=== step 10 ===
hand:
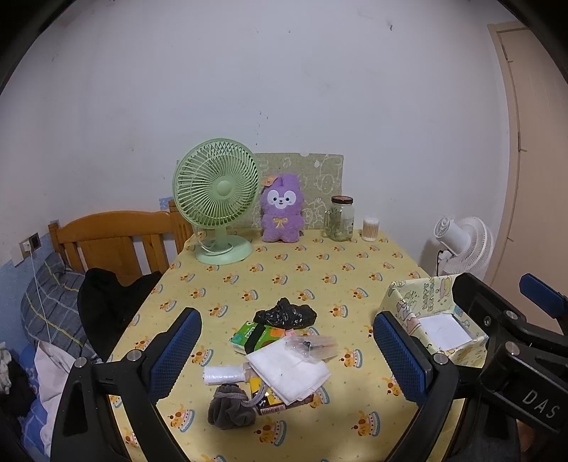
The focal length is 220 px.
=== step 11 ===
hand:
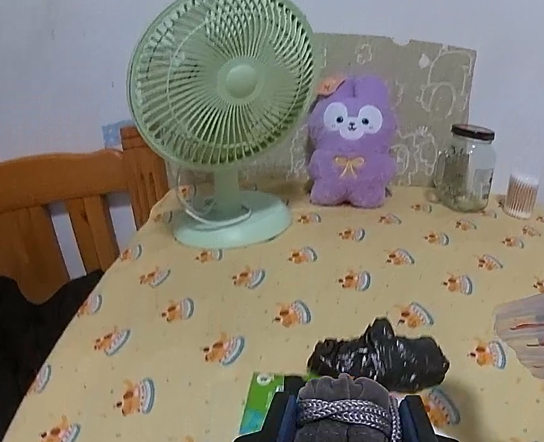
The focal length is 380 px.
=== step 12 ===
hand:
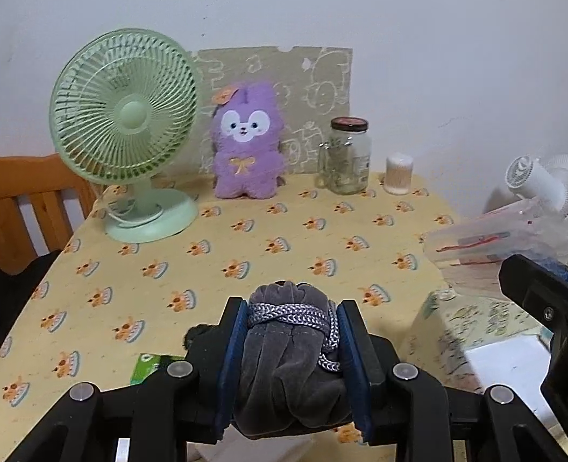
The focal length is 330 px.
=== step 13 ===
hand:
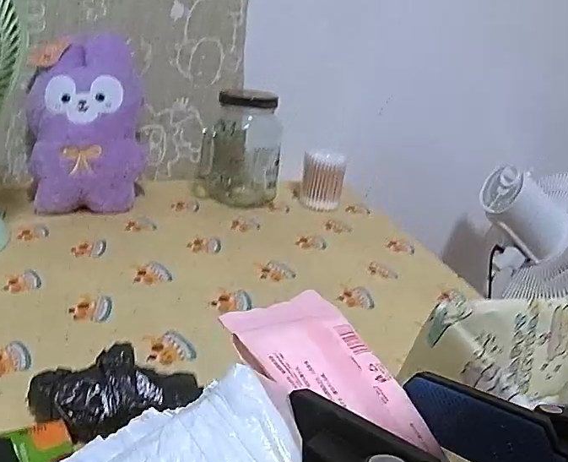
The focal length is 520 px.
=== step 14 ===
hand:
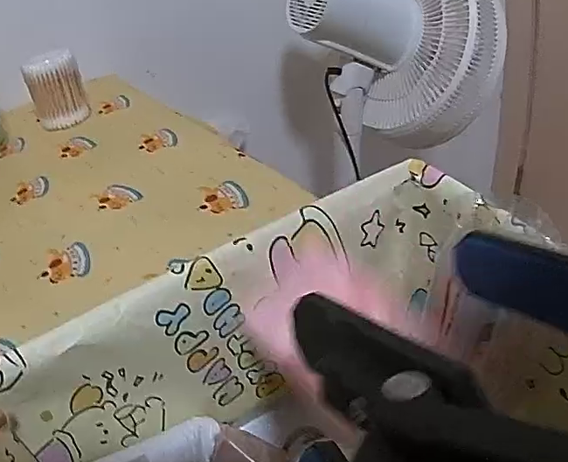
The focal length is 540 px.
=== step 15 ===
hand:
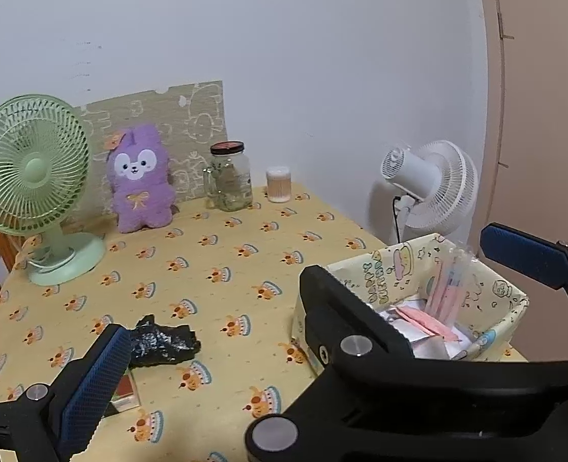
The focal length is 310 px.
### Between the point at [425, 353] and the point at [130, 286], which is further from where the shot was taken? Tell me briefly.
It would be the point at [130, 286].

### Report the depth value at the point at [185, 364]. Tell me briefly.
Its depth is about 30.8 cm.

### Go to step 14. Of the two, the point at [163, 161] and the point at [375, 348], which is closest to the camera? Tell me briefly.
The closer one is the point at [375, 348].

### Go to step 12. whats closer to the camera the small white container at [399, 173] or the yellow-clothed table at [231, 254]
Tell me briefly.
The yellow-clothed table is closer to the camera.

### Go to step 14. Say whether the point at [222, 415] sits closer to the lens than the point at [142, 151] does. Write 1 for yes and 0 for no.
1

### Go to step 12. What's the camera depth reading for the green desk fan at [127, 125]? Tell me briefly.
Close to 36.4 cm.

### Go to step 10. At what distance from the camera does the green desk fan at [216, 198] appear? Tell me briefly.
That's 45.5 cm.

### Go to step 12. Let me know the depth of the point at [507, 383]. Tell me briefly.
Roughly 24.6 cm.

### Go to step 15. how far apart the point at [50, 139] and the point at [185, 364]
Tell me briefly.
Approximately 36.4 cm.

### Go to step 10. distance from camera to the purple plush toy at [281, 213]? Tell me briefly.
Close to 66.6 cm.

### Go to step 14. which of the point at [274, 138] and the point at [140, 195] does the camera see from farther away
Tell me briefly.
It's the point at [274, 138].

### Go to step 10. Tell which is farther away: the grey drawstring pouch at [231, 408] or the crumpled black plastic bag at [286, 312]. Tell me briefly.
It would be the crumpled black plastic bag.

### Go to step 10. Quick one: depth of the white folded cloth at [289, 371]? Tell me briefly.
Approximately 22.9 cm.

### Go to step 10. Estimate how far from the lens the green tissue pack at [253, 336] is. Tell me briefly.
That's 30.8 cm.

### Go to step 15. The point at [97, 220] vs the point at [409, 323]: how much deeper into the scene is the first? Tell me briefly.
It's 31.3 cm deeper.

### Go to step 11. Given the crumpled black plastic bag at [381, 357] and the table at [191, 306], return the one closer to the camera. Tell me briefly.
That's the crumpled black plastic bag.

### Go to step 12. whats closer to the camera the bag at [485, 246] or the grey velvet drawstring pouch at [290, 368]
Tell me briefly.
The grey velvet drawstring pouch, by the look of it.

